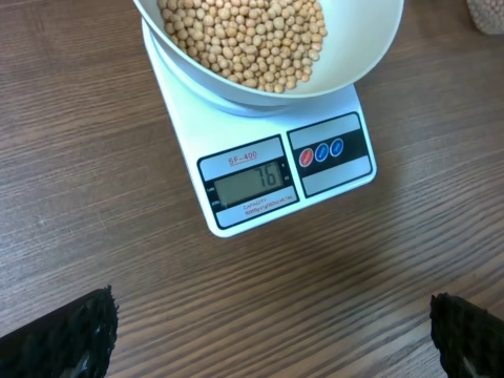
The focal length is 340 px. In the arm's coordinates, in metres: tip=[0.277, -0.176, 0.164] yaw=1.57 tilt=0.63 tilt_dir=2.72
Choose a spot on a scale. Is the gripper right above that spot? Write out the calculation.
Scale: pixel (275, 158)
Spot straight below the gripper: (217, 257)
Gap right in the picture ≈ 0.040 m
Gap up in the picture ≈ 0.077 m
Picture right, in the arm's axes = (cos(yaw), sin(yaw)) = (cos(1.57), sin(1.57)) = (0.001, 1.000)
Picture up, in the arm's axes = (-sin(yaw), cos(yaw)) = (-1.000, 0.001)
Move = gap right · picture right + gap up · picture up = 0.040 · (0.001, 1.000) + 0.077 · (-1.000, 0.001) = (-0.077, 0.040) m
New position = tip + move = (0.277, -0.176) + (-0.077, 0.040) = (0.200, -0.136) m
Distance to move = √((-0.077)² + 0.040²) = 0.087 m
Lined up (within 0.02 m)? 0.087 ≥ 0.02, so no
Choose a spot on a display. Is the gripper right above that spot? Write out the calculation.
Display: pixel (243, 185)
Spot straight below the gripper: (217, 257)
Gap right in the picture ≈ 0.016 m
Gap up in the picture ≈ 0.055 m
Picture right, in the arm's axes = (cos(yaw), sin(yaw)) = (cos(1.57), sin(1.57)) = (0.001, 1.000)
Picture up, in the arm's axes = (-sin(yaw), cos(yaw)) = (-1.000, 0.001)
Move = gap right · picture right + gap up · picture up = 0.016 · (0.001, 1.000) + 0.055 · (-1.000, 0.001) = (-0.055, 0.016) m
New position = tip + move = (0.277, -0.176) + (-0.055, 0.016) = (0.222, -0.160) m
Distance to move = √((-0.055)² + 0.016²) = 0.057 m
Lined up (within 0.02 m)? 0.057 ≥ 0.02, so no
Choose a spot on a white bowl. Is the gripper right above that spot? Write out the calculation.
White bowl: pixel (361, 20)
Spot straight below the gripper: (217, 257)
Gap right in the picture ≈ 0.087 m
Gap up in the picture ≈ 0.166 m
Picture right, in the arm's axes = (cos(yaw), sin(yaw)) = (cos(1.57), sin(1.57)) = (0.001, 1.000)
Picture up, in the arm's axes = (-sin(yaw), cos(yaw)) = (-1.000, 0.001)
Move = gap right · picture right + gap up · picture up = 0.087 · (0.001, 1.000) + 0.166 · (-1.000, 0.001) = (-0.166, 0.087) m
New position = tip + move = (0.277, -0.176) + (-0.166, 0.087) = (0.111, -0.089) m
Distance to move = √((-0.166)² + 0.087²) = 0.187 m
Lined up (within 0.02 m)? 0.187 ≥ 0.02, so no
